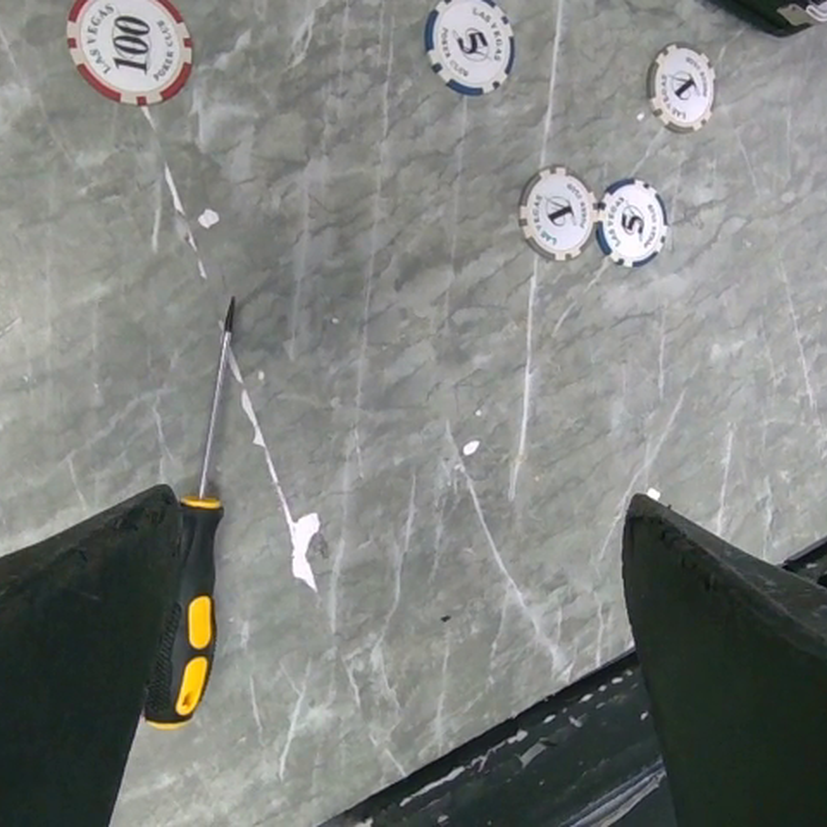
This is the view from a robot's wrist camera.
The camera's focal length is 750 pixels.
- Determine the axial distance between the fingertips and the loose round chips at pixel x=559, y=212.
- 19.7 cm.
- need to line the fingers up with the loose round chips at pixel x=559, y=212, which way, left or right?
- Right.
